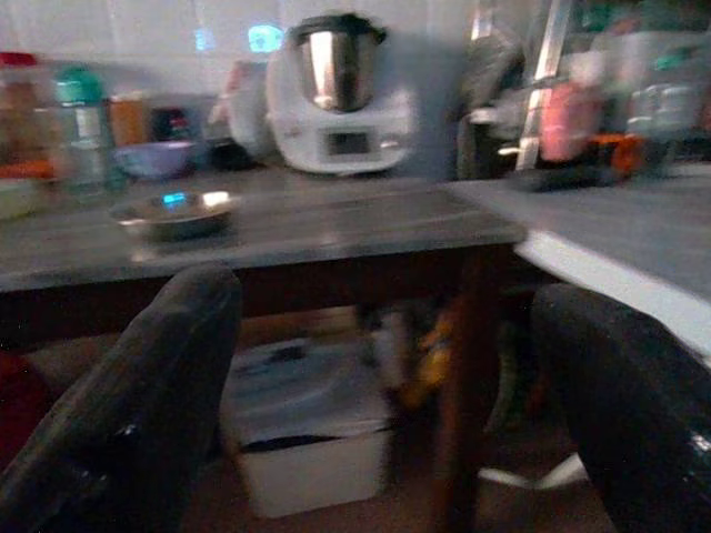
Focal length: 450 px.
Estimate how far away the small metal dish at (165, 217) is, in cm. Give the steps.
Real size ≈ 13.2 cm
Opposite edges: (119, 223), (232, 209)
Size in the image = √((232 - 119)² + (223 - 209)²) = 114 px
Depth = focal length · real size / size in the image = 450 · 13.2 / 114 = 52.1 cm
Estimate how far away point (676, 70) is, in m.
0.859
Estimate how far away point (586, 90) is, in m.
0.848
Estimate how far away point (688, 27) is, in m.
0.993
